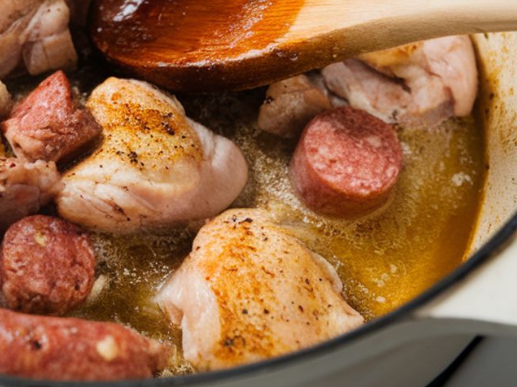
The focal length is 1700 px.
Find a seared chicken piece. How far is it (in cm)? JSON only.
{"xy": [253, 294], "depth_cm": 47.3}
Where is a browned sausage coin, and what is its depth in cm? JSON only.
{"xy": [346, 162], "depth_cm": 51.9}
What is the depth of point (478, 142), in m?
0.55
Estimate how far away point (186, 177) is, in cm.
50.3
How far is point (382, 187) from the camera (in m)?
0.52
